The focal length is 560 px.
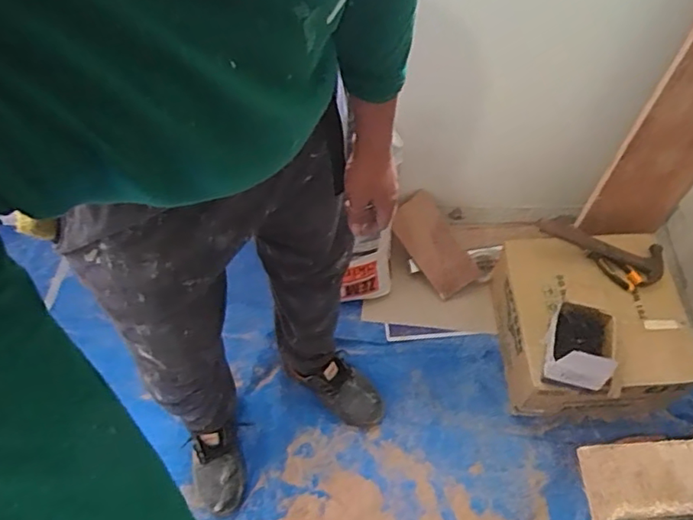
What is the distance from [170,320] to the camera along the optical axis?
77.3 centimetres

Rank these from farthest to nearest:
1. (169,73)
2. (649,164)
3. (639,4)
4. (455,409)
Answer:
(455,409) → (649,164) → (639,4) → (169,73)

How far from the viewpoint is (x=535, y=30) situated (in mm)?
990

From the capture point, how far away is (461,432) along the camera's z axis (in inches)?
52.18

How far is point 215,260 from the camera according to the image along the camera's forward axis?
2.405 feet

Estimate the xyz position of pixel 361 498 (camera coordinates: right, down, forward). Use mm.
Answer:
(36, 543, 1278)

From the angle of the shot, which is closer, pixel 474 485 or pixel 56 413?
pixel 56 413

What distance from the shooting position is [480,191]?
4.661 feet

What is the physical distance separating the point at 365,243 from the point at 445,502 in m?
0.623

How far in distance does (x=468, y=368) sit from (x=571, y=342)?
1.208 feet

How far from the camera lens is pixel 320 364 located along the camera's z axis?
130.9 centimetres

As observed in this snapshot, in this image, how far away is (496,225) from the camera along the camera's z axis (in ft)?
5.178

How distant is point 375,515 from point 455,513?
0.591ft

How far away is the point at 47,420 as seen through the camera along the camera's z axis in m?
0.240

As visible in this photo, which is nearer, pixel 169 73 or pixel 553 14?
pixel 169 73

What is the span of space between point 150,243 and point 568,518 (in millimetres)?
1105

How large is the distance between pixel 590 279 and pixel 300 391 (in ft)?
2.482

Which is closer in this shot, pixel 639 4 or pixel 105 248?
pixel 105 248

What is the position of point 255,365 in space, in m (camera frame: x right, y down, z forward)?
(-0.230, 0.270, 1.442)

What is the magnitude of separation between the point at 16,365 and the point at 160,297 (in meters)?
0.531

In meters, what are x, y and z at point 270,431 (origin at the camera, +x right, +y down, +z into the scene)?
(-0.182, 0.416, 1.370)

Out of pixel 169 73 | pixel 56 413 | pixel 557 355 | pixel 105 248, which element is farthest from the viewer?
pixel 557 355

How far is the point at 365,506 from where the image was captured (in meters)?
1.269
